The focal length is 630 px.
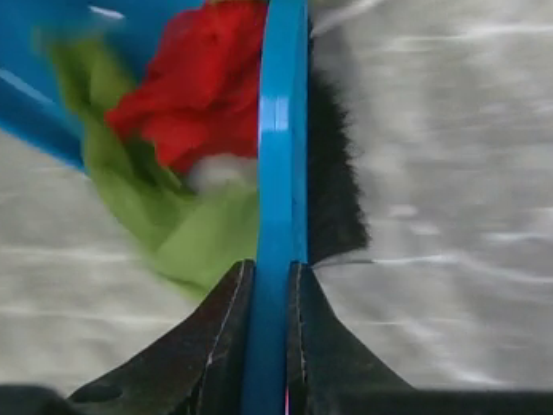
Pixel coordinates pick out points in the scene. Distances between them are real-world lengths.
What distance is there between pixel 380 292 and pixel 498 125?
7.4 cm

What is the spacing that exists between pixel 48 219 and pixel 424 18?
0.169m

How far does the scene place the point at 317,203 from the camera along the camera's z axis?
0.750 ft

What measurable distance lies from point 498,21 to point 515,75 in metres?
0.018

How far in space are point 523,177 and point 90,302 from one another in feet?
0.596

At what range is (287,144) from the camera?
5.33 inches

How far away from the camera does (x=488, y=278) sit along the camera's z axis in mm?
221

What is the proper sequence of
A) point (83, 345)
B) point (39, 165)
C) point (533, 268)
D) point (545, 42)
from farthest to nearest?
point (83, 345)
point (39, 165)
point (533, 268)
point (545, 42)

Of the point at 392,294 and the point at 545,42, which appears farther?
the point at 392,294

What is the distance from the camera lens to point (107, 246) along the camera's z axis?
0.260 metres

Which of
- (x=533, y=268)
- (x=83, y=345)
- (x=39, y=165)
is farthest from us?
(x=83, y=345)

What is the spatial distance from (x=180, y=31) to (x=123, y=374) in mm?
144

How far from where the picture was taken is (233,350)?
96mm

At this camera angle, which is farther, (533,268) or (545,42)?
(533,268)

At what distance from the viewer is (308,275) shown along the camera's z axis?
0.133 m

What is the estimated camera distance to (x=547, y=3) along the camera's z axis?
0.188 m

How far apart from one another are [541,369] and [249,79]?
148mm

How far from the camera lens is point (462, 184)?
0.212 metres

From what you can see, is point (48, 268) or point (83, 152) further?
point (48, 268)

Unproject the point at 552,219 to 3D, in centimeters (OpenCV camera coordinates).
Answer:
(9.3, 0.4, 20.8)

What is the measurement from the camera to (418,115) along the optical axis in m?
0.209

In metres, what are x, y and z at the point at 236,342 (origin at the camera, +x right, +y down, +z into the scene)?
(-0.006, 0.021, 0.099)

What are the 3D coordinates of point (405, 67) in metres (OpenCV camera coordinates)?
(0.043, -0.046, 0.205)
